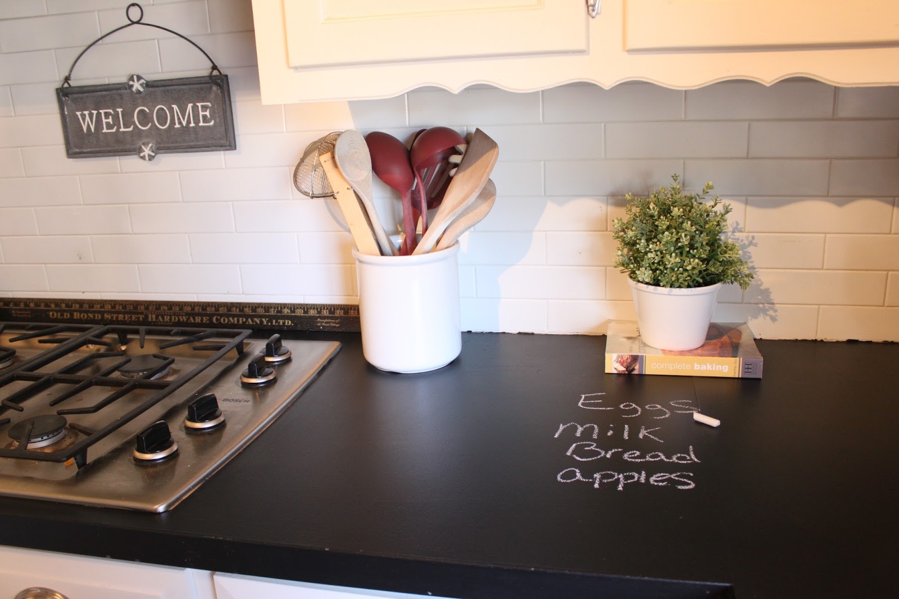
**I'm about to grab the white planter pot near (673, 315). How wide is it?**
0.11 metres

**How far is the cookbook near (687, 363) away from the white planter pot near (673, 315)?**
0.08 metres

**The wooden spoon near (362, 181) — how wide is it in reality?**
0.06 metres

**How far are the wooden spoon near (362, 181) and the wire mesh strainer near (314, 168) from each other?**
0.11 metres

